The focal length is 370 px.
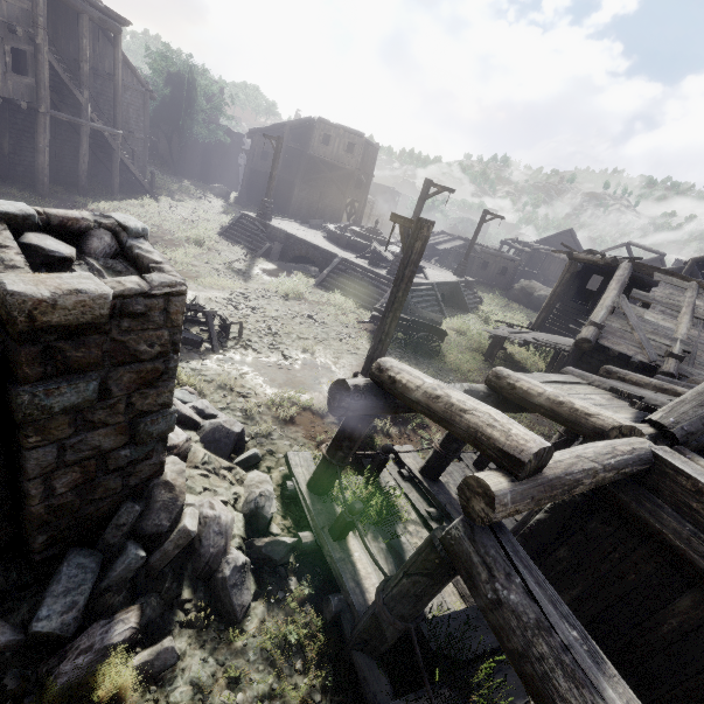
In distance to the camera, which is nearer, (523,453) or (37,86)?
(523,453)

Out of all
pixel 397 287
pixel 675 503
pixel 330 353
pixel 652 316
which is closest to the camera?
pixel 675 503

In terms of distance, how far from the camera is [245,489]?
5.94 m

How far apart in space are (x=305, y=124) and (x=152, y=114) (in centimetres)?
1438

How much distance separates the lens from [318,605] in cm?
496

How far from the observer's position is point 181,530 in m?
4.27

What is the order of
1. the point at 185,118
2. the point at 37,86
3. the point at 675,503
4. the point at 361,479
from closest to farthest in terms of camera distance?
1. the point at 675,503
2. the point at 361,479
3. the point at 37,86
4. the point at 185,118

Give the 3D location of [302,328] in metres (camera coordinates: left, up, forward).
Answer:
(1.72, 0.84, 13.02)

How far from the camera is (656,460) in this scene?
397 cm

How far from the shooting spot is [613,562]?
4.26 m

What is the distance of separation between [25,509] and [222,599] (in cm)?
225

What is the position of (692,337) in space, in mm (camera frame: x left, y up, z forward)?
(-12280, 528, 13488)

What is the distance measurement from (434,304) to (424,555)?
1766 centimetres

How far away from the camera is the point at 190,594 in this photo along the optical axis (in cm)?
433

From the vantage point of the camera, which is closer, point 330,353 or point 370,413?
point 370,413

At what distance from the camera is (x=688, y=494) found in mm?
3735

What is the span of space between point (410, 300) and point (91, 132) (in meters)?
22.2

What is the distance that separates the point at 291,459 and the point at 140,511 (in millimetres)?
2804

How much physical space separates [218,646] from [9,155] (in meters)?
25.4

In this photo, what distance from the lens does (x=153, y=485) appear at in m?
4.45

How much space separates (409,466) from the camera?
7598 millimetres

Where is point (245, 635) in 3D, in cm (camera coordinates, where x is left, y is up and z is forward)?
(120, -317, 427)
